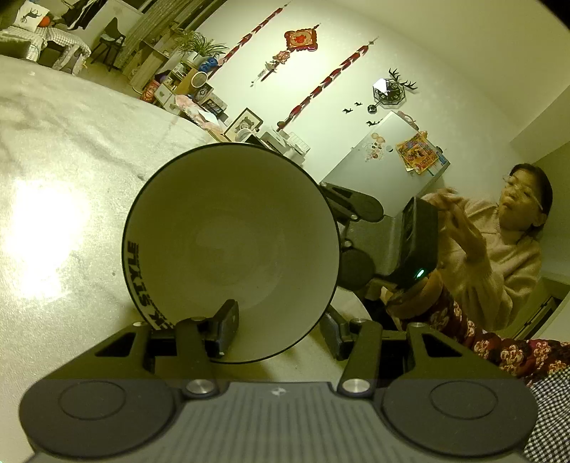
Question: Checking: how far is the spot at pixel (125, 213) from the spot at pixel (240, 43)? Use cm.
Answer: 394.6 centimeters

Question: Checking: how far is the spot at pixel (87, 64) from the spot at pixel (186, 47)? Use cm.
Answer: 164.4 centimeters

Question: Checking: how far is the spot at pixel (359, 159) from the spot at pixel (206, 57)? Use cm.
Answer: 282.5 centimeters

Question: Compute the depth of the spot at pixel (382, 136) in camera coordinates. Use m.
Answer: 1.706 meters

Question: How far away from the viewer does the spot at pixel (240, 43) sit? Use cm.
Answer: 291.3 centimeters

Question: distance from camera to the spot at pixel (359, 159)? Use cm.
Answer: 179.2 centimeters

